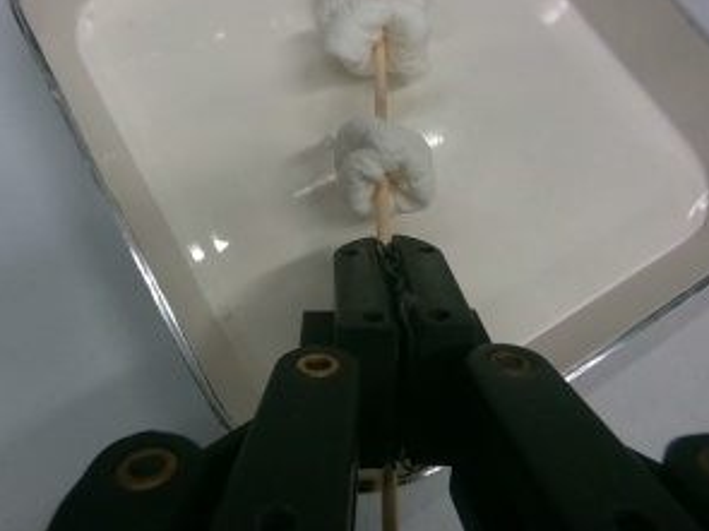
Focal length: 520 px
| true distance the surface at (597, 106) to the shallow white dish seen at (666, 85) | 0.7 inches |
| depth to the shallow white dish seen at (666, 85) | 5.8 inches |
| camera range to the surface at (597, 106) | 5.9 inches |
